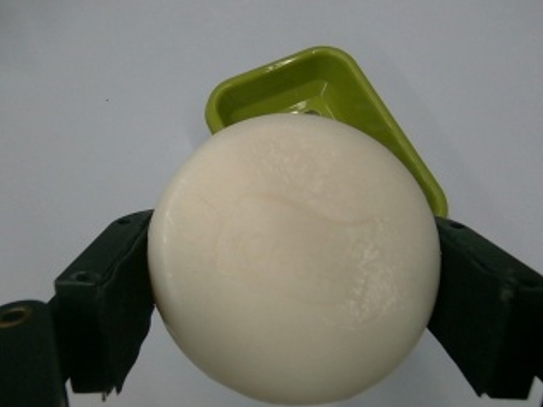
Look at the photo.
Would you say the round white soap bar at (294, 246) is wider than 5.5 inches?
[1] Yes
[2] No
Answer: 2
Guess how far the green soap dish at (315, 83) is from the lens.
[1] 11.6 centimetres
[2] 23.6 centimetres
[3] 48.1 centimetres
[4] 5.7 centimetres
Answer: 2
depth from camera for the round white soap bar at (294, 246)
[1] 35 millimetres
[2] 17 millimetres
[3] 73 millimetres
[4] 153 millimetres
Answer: 3
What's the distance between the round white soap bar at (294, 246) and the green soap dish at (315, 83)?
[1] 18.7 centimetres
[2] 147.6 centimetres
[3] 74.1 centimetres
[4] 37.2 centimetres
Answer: 1
